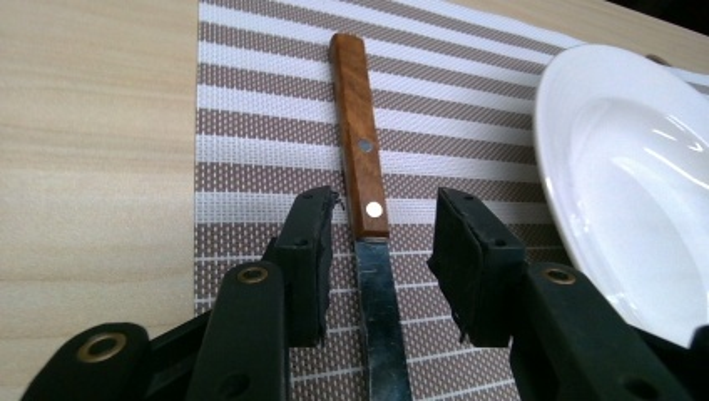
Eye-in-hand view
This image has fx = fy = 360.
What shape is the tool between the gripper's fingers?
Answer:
Long, narrow and straight
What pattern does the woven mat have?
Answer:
Brown and white stripes
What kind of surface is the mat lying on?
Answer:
It is lying on a light-coloured surface with a wood grain.
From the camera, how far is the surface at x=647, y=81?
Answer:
Around 8.2 in.
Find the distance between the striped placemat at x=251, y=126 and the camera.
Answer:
Around 5.5 in.
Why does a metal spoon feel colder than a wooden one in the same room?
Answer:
Metal conducts heat away from your hand faster than wood does.
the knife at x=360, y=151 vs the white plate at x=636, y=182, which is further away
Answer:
The white plate.
